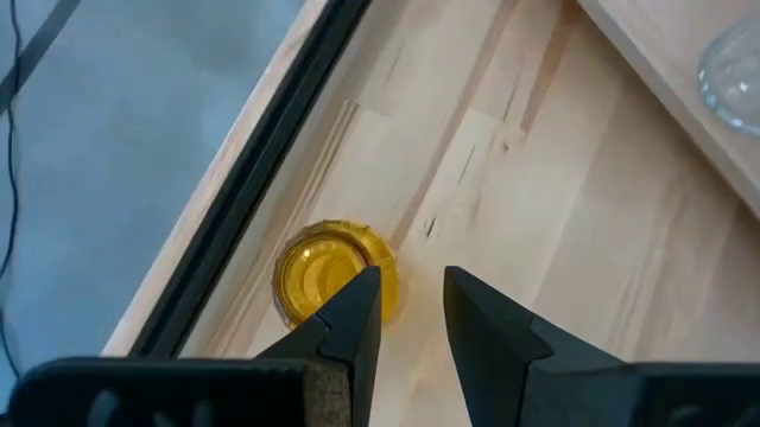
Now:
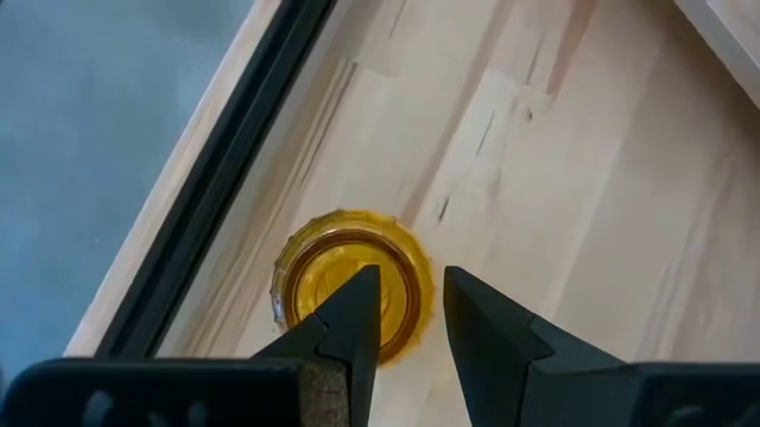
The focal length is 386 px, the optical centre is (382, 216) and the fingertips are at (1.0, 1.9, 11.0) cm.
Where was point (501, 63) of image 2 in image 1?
[482, 104]
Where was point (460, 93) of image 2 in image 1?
[445, 129]
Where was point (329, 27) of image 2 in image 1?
[336, 74]
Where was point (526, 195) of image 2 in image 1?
[503, 215]
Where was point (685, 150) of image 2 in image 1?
[642, 179]
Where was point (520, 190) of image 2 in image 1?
[498, 211]
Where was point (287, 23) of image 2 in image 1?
[304, 67]
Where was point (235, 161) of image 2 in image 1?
[255, 185]
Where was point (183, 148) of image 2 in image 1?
[212, 172]
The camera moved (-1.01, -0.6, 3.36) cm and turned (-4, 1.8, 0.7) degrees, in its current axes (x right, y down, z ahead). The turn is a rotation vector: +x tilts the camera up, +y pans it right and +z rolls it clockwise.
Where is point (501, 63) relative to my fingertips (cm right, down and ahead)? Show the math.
Same point in image 1: (482, 104)
Lens distortion: small
With the camera's turn undone = (482, 104) rotated by (4, -1.8, -0.7) degrees = (470, 74)
Shift in x = 470 - 501 = -31 px
Pixels from centre = 470 - 382 = 88 px
Depth = (focal length * move right - pixels from centre * move ahead) / shift = (386 * (-1.01) - 88 * 3.36) / (-31) = (-389.86 - 295.68) / (-31) = -685.54 / (-31) = 22.1 cm
Right of the camera: about 6.9 cm
Down from the camera: about -8.9 cm
From the fingertips = (right, down, depth) - fingertips = (6.9, -8.9, 22.1) - (1.0, 1.9, 11.0) = (5.9, -10.8, 11.1) cm
Between the fingers? no
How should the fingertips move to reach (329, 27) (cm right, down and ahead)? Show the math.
Same point in image 1: (336, 74)
Lens distortion: small
With the camera's turn undone = (336, 74) rotated by (4, -1.8, -0.7) degrees = (320, 43)
Shift in y = 43 - 27 = 16 px
Pixels from centre = 43 - 216 = -173 px
Depth = (focal length * move down - pixels from centre * move ahead) / shift = (386 * (-0.6) - (-173) * 3.36) / 16 = (-231.6 - (-581.28)) / 16 = 349.68 / 16 = 21.9 cm
Right of the camera = (x - centre x) * depth / focal length = (329 - 382) * 21.9 / 386 = -3.0 cm
Down from the camera = (y - centre y) * depth / focal length = (27 - 216) * 21.9 / 386 = -10.7 cm
From the fingertips = (right, down, depth) - fingertips = (-3.0, -10.7, 21.9) - (1.0, 1.9, 11.0) = (-4.0, -12.6, 10.9) cm
Between the fingers? no
